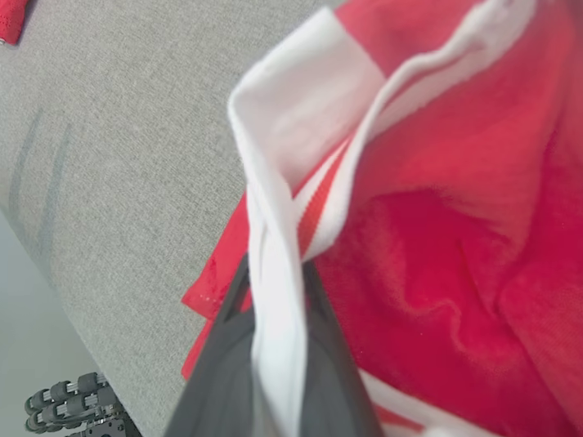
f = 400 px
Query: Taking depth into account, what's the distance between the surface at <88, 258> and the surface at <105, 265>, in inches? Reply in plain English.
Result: A straight line from the surface at <88, 258> to the surface at <105, 265> would be 0.7 in long.
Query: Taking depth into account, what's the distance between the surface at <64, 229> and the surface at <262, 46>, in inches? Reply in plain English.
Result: A straight line from the surface at <64, 229> to the surface at <262, 46> would be 6.7 in long.
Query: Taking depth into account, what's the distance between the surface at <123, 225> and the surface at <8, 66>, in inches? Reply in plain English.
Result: A straight line from the surface at <123, 225> to the surface at <8, 66> would be 9.0 in long.
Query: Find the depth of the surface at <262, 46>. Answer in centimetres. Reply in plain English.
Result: The range from the camera to the surface at <262, 46> is 19.1 cm.
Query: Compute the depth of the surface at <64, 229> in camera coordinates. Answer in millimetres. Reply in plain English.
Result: Looking through the camera, the surface at <64, 229> is about 250 mm away.
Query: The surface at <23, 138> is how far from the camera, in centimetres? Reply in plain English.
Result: The range from the camera to the surface at <23, 138> is 29.2 cm.
